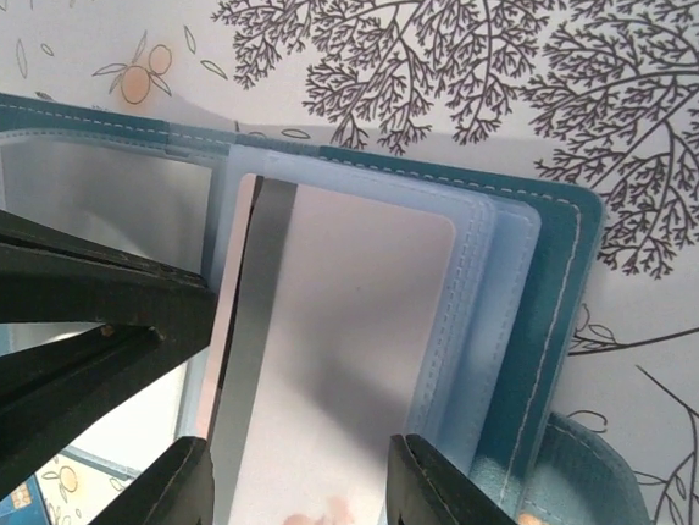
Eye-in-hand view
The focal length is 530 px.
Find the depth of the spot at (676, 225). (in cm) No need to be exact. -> 9
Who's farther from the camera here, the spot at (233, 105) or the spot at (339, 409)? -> spot at (233, 105)
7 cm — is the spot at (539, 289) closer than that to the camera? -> No.
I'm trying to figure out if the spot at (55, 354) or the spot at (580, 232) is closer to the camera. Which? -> spot at (580, 232)
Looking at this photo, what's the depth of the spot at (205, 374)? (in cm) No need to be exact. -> 13
